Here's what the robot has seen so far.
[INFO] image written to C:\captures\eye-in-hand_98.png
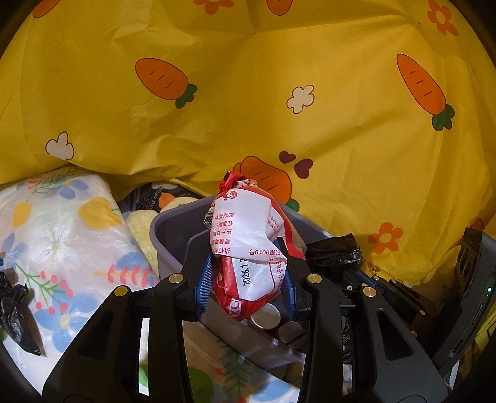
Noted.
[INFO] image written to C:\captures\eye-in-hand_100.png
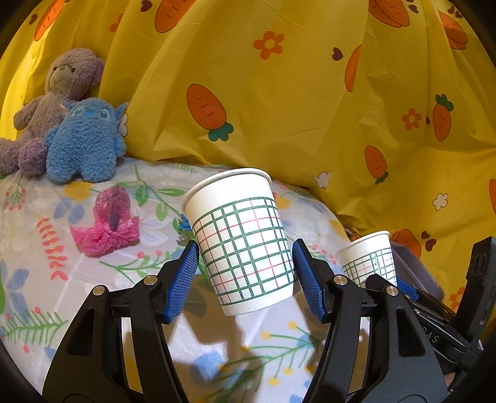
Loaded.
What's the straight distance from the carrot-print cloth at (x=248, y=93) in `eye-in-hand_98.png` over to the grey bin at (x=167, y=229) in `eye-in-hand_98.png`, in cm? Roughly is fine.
35 centimeters
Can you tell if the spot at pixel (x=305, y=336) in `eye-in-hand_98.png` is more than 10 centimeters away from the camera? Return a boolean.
true
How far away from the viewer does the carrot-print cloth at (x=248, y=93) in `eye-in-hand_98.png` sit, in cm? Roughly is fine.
40 centimeters
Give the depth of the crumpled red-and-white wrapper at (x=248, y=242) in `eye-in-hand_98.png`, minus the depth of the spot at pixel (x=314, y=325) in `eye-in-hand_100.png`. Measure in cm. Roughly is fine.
-12 centimeters
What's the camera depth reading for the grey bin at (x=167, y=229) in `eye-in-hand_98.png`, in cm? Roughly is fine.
22 centimeters
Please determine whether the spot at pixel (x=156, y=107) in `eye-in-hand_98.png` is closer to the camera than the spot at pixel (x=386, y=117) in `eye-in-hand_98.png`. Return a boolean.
false
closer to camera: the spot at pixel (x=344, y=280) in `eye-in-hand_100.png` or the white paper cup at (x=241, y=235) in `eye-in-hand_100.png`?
the spot at pixel (x=344, y=280) in `eye-in-hand_100.png`
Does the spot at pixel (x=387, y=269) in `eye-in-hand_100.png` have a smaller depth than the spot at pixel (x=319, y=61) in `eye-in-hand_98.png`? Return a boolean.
true
